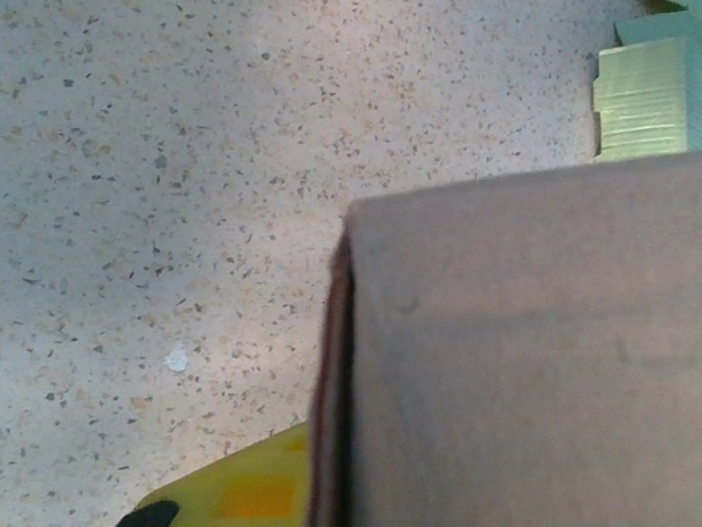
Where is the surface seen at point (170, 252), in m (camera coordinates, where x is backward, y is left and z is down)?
(-0.184, 0.065, -0.004)

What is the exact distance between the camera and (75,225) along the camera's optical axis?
17.1 centimetres

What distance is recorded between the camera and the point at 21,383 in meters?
0.16

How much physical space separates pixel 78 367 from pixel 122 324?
0.02 meters

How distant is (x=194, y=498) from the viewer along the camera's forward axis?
2.52 inches

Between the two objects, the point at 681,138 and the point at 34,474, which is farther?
the point at 681,138

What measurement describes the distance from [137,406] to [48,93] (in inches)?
4.32

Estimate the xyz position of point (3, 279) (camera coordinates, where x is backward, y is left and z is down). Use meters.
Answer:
(-0.160, 0.110, 0.005)

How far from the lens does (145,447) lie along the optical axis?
0.569ft

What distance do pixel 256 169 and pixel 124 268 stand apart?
2.43 inches

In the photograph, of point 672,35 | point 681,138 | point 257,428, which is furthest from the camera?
point 672,35

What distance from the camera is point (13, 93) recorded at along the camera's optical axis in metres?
0.17

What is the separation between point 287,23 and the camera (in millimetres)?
214

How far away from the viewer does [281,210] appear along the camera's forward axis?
20.5 centimetres

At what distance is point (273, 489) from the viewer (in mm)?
71

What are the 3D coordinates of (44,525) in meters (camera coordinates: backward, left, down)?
(-0.158, 0.096, 0.082)

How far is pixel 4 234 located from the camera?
161mm

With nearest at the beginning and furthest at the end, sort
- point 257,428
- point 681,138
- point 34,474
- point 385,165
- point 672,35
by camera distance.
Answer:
point 34,474, point 257,428, point 385,165, point 681,138, point 672,35

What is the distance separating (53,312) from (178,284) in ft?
0.13

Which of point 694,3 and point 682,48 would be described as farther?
point 694,3

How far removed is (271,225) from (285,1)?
9.6 cm

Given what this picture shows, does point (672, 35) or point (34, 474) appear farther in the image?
point (672, 35)

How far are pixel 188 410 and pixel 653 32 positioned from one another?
0.34 m
